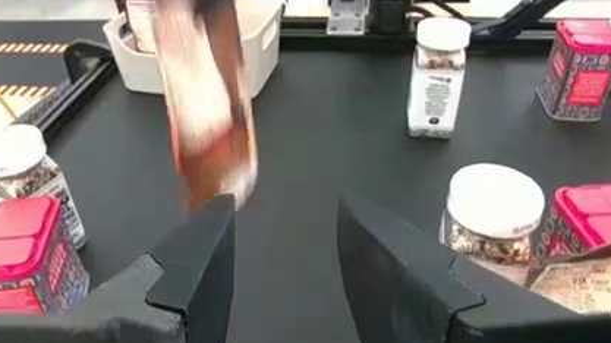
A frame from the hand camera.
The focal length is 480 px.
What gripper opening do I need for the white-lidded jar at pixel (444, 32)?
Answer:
approximately 4.3 centimetres
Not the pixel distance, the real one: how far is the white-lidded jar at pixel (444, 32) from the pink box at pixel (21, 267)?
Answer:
approximately 38.1 centimetres
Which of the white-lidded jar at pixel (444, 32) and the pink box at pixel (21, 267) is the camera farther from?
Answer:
the white-lidded jar
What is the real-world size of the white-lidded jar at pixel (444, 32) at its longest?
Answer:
approximately 11.1 centimetres
